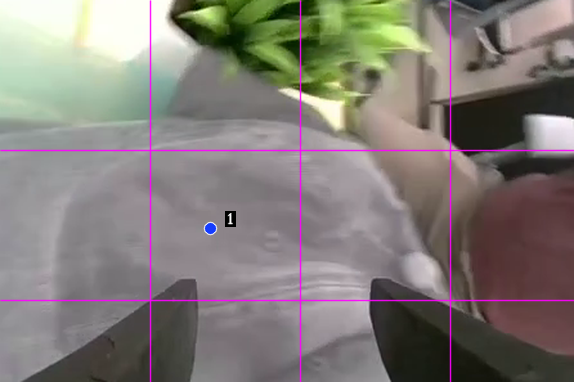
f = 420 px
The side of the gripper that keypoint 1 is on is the left.
